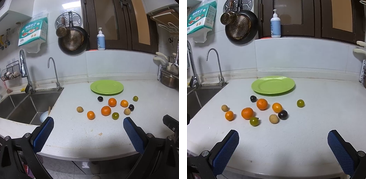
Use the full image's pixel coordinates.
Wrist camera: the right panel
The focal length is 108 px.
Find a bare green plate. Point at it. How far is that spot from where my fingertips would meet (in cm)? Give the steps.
Where the fingertips would meet: at (283, 128), depth: about 12.9 cm
Bare green plate: at (273, 87), depth: about 53.6 cm
Forward = object depth - fingertip depth = 53.6 - 12.9 = 40.7 cm
Right of the fingertips: about -5.0 cm
Down from the fingertips: about -9.2 cm
Total distance = sqrt(forward^2 + right^2 + down^2) = sqrt(40.7^2 + (-5.0)^2 + (-9.2)^2) = 42.0 cm
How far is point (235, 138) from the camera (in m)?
0.096
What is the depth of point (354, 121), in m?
0.308
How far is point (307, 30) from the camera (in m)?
0.569
